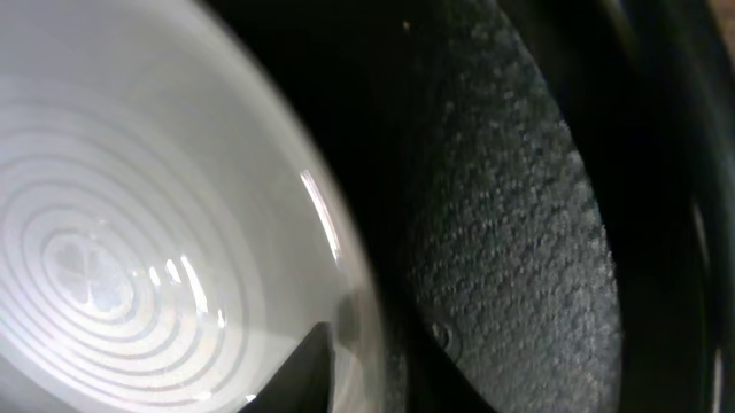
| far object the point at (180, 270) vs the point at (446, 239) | The point at (180, 270). |
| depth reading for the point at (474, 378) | 98 millimetres. |
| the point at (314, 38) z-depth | 75 millimetres. |
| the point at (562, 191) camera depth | 75 millimetres. |
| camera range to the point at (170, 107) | 90 millimetres. |
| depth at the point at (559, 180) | 75 millimetres. |
